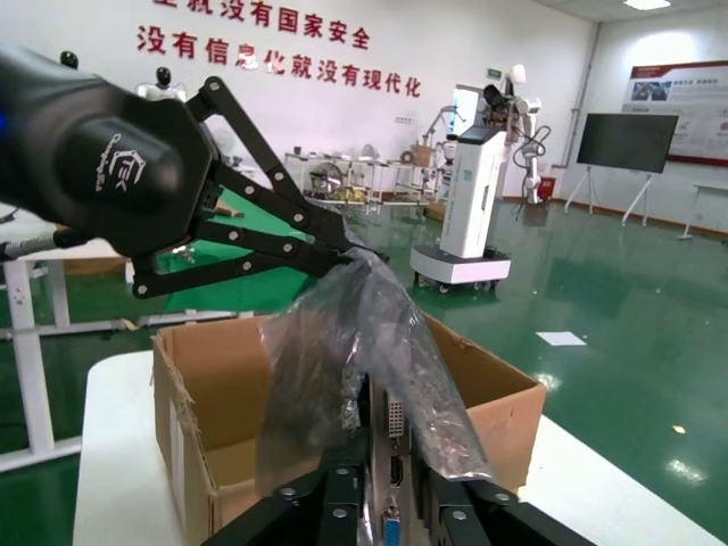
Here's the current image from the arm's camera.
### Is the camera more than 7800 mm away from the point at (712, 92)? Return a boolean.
false

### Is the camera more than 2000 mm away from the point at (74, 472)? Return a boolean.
false

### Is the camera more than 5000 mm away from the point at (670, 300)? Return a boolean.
false

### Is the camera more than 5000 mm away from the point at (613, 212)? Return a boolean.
true

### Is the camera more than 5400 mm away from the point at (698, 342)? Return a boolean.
false

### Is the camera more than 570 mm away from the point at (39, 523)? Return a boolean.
true

